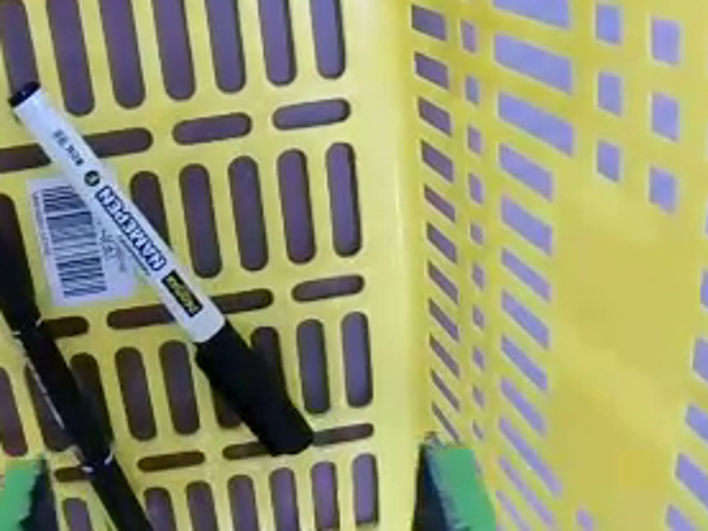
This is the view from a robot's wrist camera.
Input: What's the distance from my viewpoint to point x=6, y=404? Answer in a sentence.
Output: Seen from the camera, point x=6, y=404 lies at a depth of 0.270 m.
Input: Which one is more in the foreground, point x=627, y=519 or point x=6, y=345? Answer in a sentence.
Output: Weighing point x=627, y=519 against point x=6, y=345 for camera distance, the nearer is point x=627, y=519.
Input: How much distance lies between point x=6, y=404 and the slim black marker located at x=52, y=371, point to point? Answer in a sentence.
Output: The vector from point x=6, y=404 to the slim black marker located at x=52, y=371 has a length of 0.027 m.
Input: Estimate the distance from the camera to point x=681, y=123. Answer in a sentence.
Output: Point x=681, y=123 appears at a camera distance of 0.139 m.
